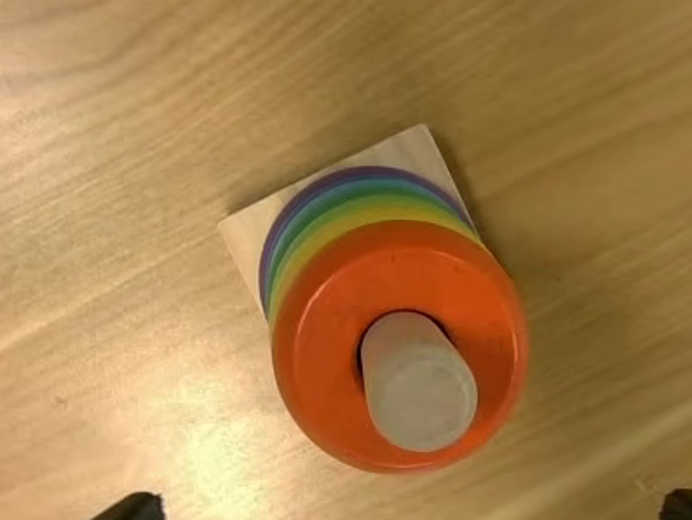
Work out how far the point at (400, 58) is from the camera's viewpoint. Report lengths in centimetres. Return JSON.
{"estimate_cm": 26.2}
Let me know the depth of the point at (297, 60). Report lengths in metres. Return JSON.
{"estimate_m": 0.262}
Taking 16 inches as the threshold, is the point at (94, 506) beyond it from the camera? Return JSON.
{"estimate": false}
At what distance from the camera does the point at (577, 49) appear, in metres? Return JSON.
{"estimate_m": 0.263}
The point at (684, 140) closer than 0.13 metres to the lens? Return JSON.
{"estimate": false}
